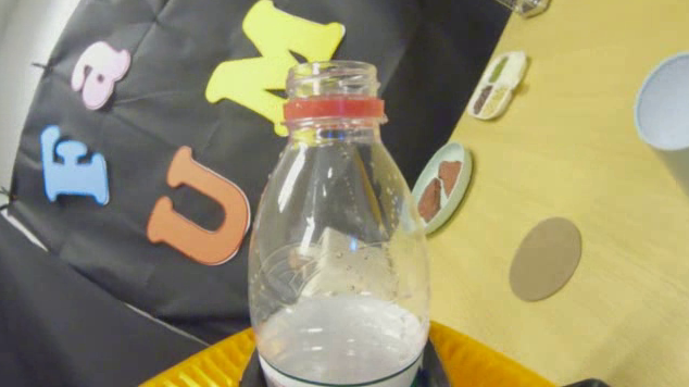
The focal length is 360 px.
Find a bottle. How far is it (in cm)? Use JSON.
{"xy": [338, 289], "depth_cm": 9.5}
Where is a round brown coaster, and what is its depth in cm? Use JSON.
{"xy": [546, 259], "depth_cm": 30.9}
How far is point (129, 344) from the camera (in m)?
0.760
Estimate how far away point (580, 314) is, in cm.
22.6
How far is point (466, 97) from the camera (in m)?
0.820
